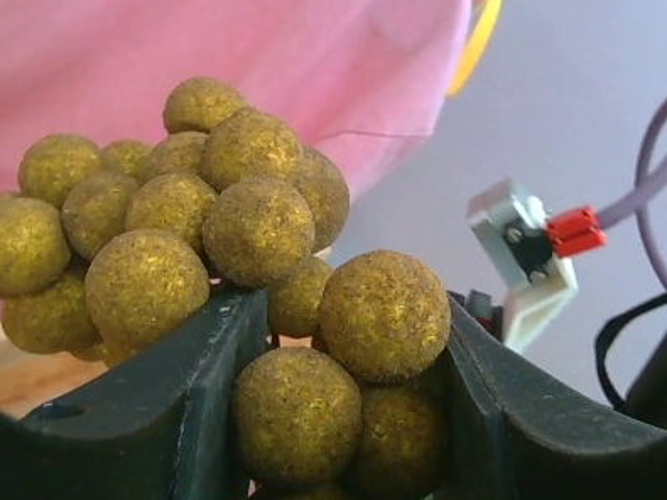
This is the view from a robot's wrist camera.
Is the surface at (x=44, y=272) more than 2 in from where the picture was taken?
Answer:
yes
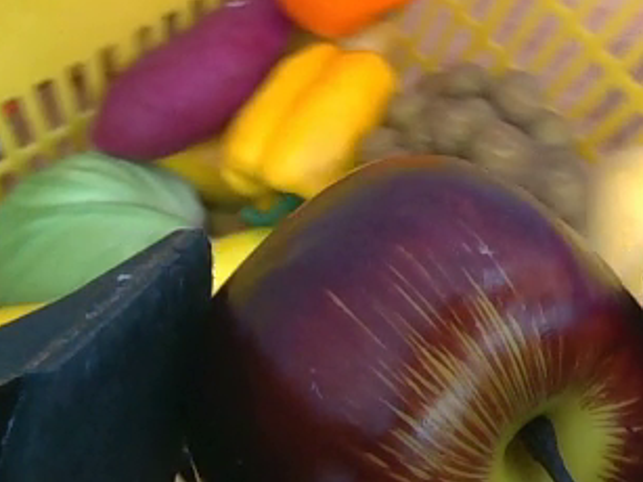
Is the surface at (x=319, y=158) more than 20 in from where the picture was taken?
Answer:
no
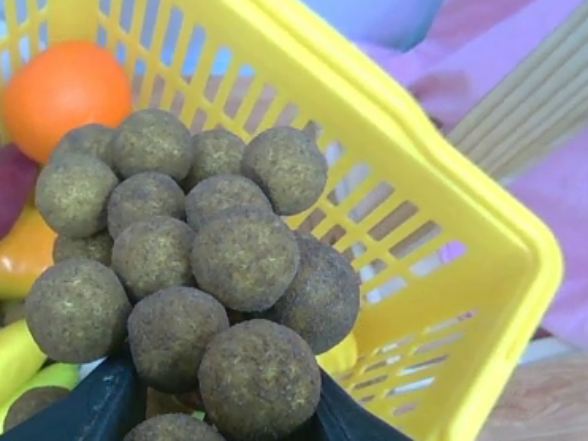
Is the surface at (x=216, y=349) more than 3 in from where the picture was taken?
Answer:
yes
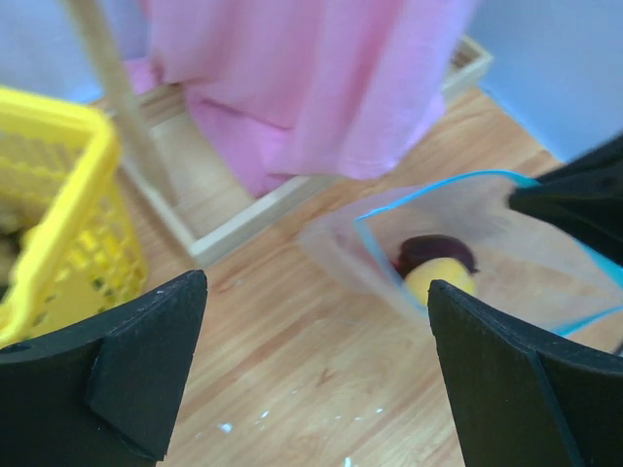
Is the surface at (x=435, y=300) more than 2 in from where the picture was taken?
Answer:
yes
